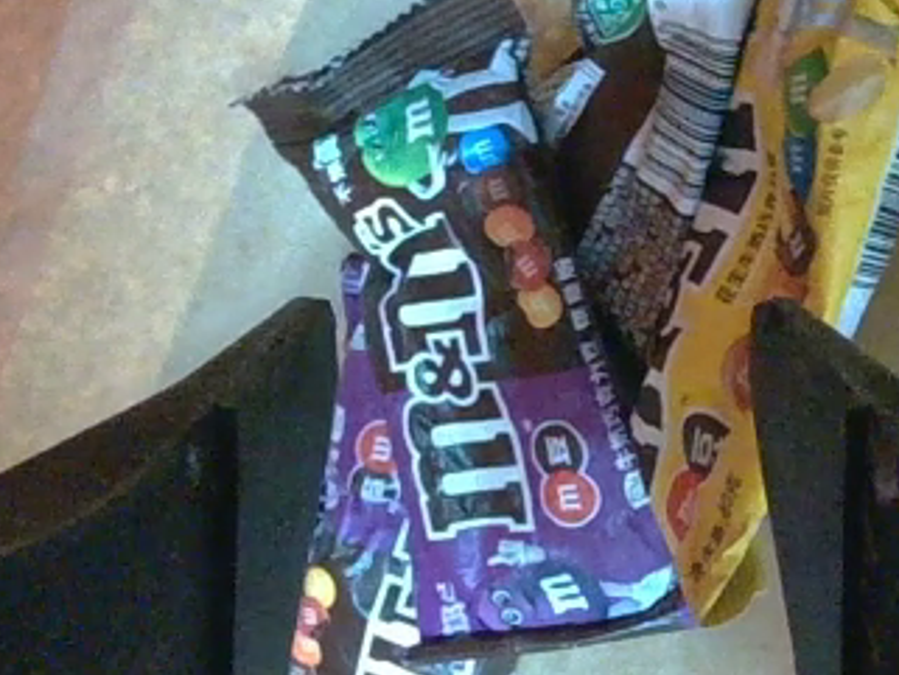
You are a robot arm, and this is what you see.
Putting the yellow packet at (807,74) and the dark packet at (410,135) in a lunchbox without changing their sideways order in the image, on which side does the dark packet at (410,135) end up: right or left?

left

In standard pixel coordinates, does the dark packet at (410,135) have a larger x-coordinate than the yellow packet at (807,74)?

no

